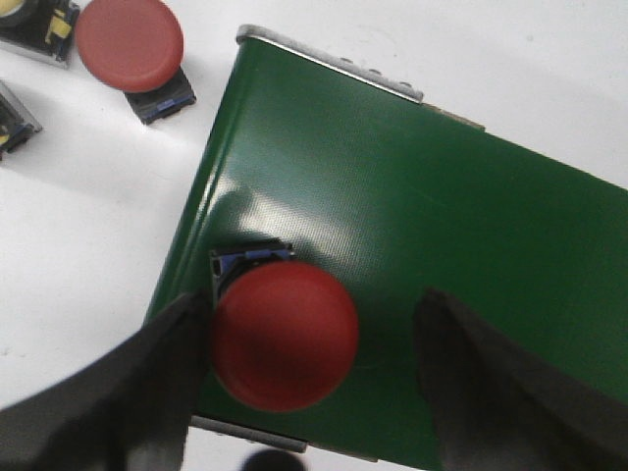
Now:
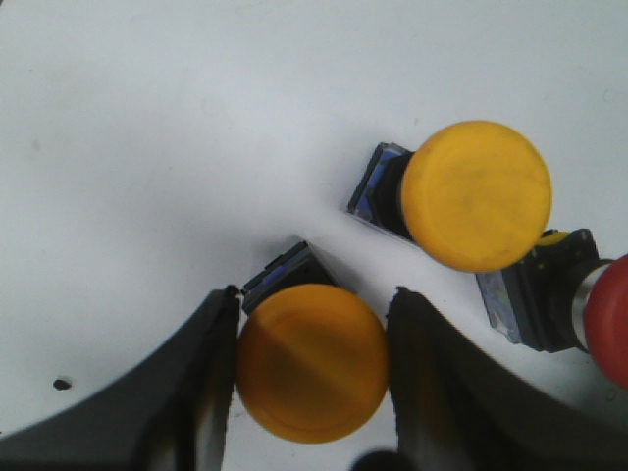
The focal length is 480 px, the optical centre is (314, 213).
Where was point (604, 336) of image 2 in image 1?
[86, 49]
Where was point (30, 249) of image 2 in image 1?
out of view
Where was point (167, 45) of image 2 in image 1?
out of view
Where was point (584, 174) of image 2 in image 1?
out of view
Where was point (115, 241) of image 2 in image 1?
out of view
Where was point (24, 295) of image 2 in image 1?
out of view
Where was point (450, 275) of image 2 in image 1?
[104, 88]
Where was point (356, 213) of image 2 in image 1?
out of view
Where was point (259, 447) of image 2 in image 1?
out of view
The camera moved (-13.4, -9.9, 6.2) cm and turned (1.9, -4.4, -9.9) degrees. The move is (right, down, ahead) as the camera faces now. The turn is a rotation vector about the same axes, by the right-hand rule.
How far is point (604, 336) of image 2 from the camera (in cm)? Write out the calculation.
Match in image 1: (86, 49)
Lens distortion: small
Without the rotation = (86, 49) rotated by (-1.9, 4.4, 9.9) degrees = (160, 39)
Parallax in x = 160 - 604 = -444 px
Pixels from centre = 160 - 314 = -154 px
Depth = (focal length * move right - pixels from centre * move ahead) / parallax = (480 * (-13.4) - (-154) * 6.2) / (-444) = (-6432 - (-954.8)) / (-444) = -5477.2 / (-444) = 12.3 cm
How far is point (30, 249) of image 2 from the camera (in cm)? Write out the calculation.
Match in image 1: out of view, so can't triangulate
Depth ~ 18.2 cm
